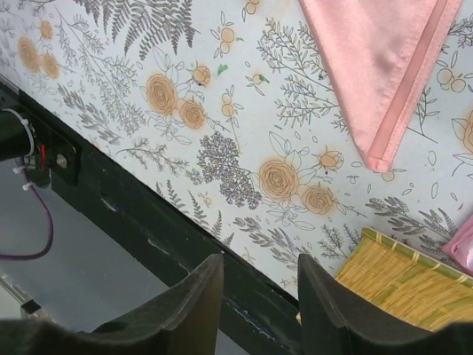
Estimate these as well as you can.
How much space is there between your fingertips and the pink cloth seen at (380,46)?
17.6cm

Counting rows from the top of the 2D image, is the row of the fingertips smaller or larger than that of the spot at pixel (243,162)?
larger

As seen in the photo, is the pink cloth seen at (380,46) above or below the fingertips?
above

